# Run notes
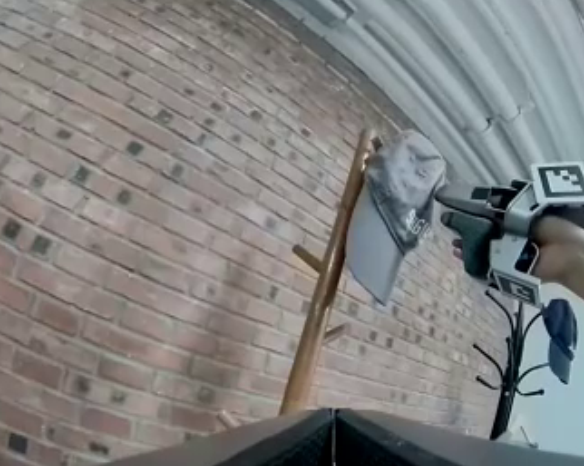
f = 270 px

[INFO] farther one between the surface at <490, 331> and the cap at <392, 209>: The surface at <490, 331>.
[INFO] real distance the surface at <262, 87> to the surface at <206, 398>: 91.9 cm.
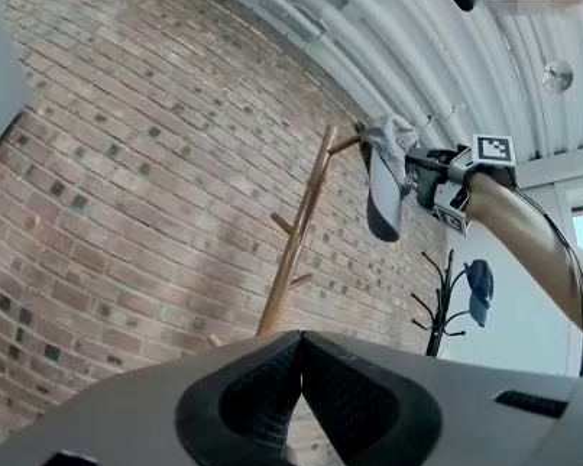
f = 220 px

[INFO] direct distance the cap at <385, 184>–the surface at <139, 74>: 84.2 cm.
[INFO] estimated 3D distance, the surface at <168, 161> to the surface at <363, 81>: 111.1 cm.
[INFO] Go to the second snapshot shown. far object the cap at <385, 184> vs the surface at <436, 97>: The surface at <436, 97>.
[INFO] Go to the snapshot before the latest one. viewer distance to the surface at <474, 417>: 104.3 cm.
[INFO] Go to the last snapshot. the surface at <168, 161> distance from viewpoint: 60.9 cm.
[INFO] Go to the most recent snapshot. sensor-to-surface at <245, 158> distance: 76.0 cm.
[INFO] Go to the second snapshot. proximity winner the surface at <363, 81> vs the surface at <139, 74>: The surface at <139, 74>.
